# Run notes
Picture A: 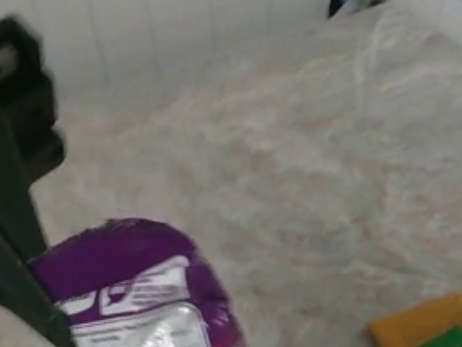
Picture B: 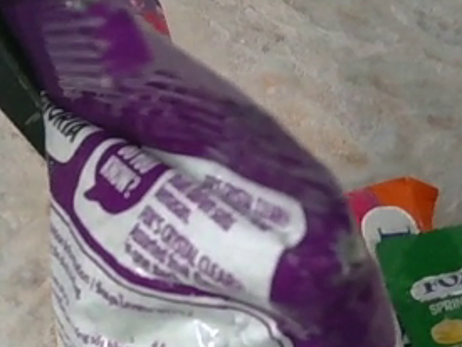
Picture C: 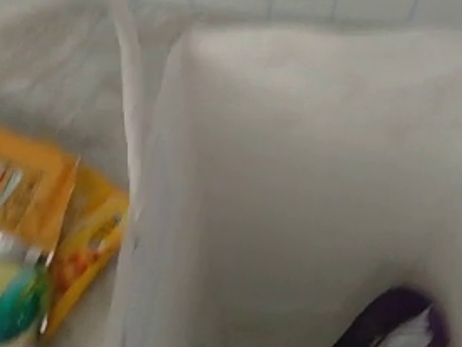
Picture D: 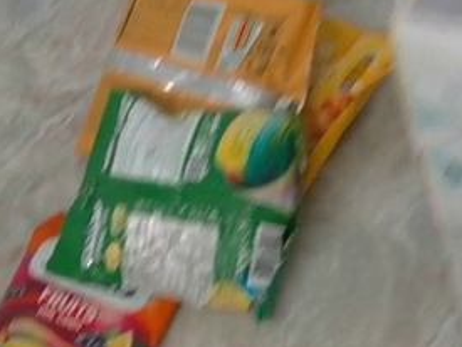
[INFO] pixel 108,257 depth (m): 0.418
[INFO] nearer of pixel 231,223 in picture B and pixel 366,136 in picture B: pixel 231,223 in picture B
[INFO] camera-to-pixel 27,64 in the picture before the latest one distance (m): 0.601
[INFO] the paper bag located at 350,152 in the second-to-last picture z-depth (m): 0.279
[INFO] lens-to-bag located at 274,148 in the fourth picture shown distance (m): 0.391
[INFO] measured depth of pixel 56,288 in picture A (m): 0.190
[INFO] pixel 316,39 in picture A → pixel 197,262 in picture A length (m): 0.709
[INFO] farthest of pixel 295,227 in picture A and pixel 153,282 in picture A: pixel 295,227 in picture A
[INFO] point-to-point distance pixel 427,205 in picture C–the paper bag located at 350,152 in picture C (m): 0.063
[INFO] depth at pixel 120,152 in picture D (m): 0.428
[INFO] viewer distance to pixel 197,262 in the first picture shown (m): 0.165
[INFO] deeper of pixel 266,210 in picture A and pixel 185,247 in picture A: pixel 266,210 in picture A
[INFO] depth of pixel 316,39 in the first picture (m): 0.838
